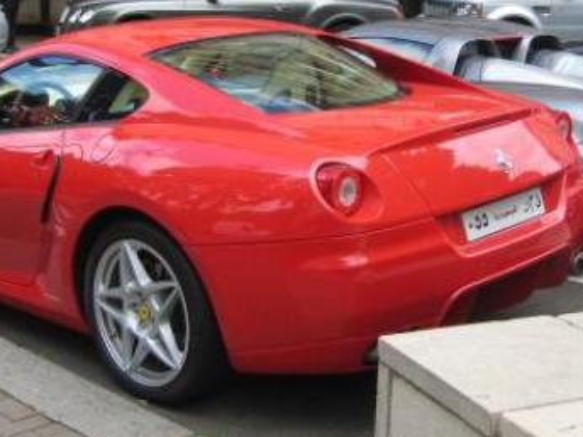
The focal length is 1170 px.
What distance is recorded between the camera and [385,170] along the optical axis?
4.04 meters

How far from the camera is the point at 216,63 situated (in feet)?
15.9

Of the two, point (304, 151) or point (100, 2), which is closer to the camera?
point (304, 151)

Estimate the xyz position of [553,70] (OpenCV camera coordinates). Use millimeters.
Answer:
(1612, -912, 7151)

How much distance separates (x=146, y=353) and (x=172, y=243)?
20.1 inches

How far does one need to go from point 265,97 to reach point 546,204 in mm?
1192

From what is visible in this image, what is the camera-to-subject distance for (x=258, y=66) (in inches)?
193

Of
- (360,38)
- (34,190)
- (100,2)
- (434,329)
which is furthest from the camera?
(100,2)

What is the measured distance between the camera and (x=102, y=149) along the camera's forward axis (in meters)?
4.51

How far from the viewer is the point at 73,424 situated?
14.0 feet

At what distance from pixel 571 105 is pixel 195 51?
2.28m

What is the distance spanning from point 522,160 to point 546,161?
0.50 feet

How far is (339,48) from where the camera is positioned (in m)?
5.61

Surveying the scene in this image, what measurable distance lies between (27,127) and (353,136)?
1.60 m

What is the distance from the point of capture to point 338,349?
3.98 metres

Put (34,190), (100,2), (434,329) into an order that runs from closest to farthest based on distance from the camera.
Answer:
1. (434,329)
2. (34,190)
3. (100,2)

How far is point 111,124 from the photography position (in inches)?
182

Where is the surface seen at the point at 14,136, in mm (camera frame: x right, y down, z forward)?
(-1189, -353, 5009)

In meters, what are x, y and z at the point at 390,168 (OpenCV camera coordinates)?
(0.35, -0.17, 4.07)

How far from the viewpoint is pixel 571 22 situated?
16.1 m

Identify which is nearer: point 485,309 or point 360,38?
point 485,309

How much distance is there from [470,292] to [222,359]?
3.03ft

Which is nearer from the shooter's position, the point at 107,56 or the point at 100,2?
the point at 107,56
